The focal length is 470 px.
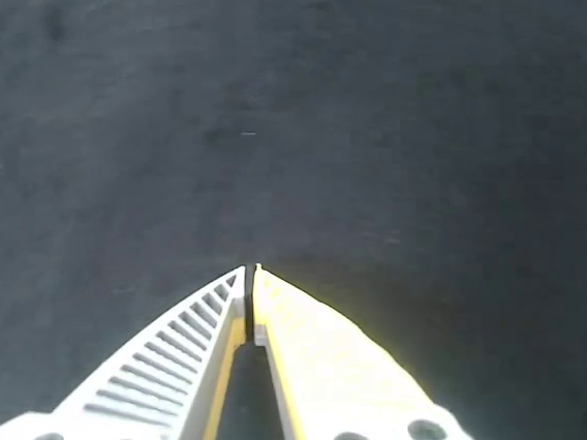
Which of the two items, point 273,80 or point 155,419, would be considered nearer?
point 155,419

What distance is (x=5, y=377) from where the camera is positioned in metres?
0.135

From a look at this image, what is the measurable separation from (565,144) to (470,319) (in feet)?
0.216

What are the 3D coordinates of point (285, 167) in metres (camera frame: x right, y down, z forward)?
(-0.002, -0.017, 0.149)

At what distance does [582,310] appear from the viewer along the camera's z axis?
5.90 inches

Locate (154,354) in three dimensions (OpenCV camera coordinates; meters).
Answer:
(-0.028, 0.027, 0.094)

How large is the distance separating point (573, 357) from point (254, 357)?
0.096 meters

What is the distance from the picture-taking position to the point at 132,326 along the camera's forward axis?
139 millimetres

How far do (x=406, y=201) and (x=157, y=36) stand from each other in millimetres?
97

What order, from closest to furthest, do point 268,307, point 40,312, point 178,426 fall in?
point 178,426 < point 268,307 < point 40,312

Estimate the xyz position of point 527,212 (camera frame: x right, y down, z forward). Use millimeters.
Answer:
(74, -3, 153)

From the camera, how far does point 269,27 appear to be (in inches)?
6.09

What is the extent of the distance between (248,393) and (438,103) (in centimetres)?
10.8

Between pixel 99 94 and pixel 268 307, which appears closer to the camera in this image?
pixel 268 307

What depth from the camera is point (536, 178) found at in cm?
15.5

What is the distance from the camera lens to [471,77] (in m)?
0.158

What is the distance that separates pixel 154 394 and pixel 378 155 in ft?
0.327

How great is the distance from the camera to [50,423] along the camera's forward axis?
73 millimetres

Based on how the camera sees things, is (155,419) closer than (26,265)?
Yes

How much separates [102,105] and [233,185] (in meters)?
0.049

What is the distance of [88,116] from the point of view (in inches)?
5.78

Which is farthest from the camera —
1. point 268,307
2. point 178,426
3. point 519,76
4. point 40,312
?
point 519,76

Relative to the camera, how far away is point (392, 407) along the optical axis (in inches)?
3.09
